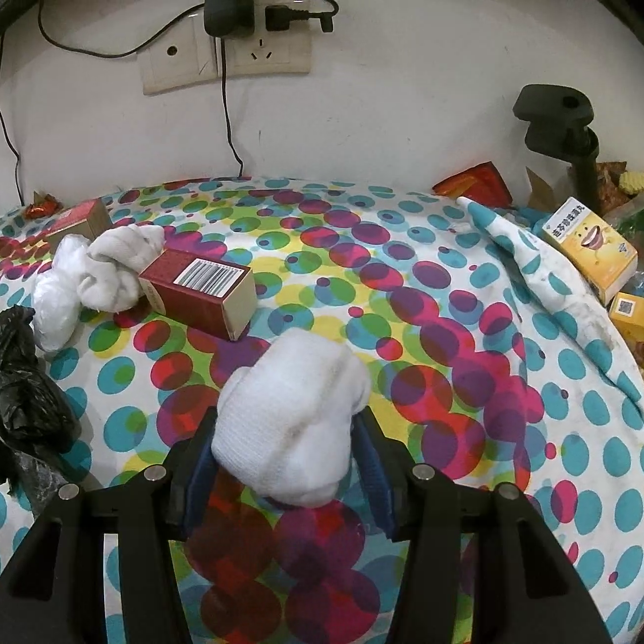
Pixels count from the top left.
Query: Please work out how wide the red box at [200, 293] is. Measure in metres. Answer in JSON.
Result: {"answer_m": 0.037}
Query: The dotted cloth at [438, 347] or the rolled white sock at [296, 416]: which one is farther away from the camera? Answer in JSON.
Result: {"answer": "dotted cloth"}
